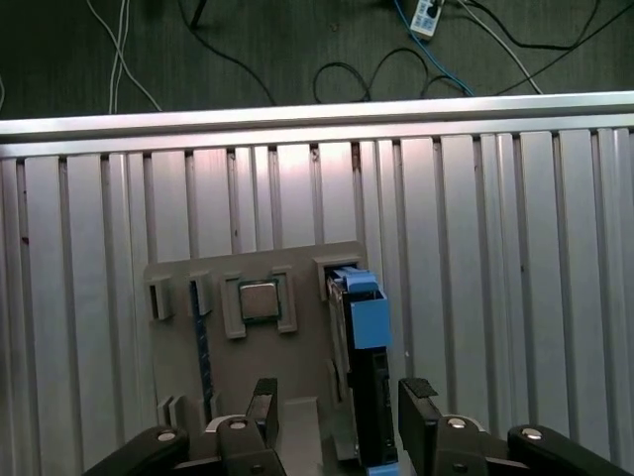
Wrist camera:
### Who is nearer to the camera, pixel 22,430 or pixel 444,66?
That's pixel 22,430.

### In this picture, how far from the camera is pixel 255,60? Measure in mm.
The camera is 1219 millimeters from pixel 255,60.

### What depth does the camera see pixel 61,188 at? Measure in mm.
Roughly 375 millimeters from the viewpoint.

